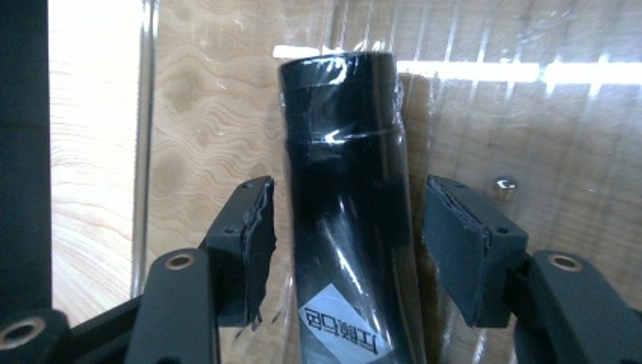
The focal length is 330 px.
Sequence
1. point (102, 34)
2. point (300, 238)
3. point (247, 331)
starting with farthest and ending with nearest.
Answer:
point (102, 34), point (247, 331), point (300, 238)

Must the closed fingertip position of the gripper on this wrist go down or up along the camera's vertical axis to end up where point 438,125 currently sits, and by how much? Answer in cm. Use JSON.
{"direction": "up", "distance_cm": 2.6}

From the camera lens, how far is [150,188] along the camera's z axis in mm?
206

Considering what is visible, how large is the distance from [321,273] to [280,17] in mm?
114

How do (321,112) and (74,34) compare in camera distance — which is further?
(74,34)

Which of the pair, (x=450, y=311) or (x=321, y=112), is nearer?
(x=321, y=112)

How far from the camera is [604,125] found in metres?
0.092

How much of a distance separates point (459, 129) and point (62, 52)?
29.0cm

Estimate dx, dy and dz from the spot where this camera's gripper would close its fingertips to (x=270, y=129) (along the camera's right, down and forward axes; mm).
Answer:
(-32, -31, 41)

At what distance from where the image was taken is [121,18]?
205 mm

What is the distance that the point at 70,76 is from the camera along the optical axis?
245mm

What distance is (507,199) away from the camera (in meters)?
0.107

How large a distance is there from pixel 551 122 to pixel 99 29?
0.263 metres

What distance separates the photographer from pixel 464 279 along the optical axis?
0.251 feet

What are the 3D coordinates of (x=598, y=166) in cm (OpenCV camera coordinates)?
(8.0, -0.4, 9.4)

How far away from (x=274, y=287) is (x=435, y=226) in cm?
9.9

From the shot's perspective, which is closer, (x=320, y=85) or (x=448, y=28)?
(x=320, y=85)

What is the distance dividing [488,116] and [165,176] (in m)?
0.174

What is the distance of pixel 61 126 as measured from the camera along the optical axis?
26.1 cm

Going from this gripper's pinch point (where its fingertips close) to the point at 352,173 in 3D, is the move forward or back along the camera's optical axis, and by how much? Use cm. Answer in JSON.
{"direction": "back", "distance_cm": 3.6}

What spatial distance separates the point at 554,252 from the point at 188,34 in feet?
0.609

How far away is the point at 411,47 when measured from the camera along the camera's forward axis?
117mm

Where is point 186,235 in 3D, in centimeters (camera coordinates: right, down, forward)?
(-7.8, 3.2, 19.3)

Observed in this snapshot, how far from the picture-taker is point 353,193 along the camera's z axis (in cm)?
7.7

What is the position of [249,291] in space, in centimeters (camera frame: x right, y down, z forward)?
(-1.6, 2.5, 7.5)

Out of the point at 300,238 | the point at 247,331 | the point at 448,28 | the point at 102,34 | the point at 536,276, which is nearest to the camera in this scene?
the point at 536,276

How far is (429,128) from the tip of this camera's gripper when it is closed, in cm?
3.9
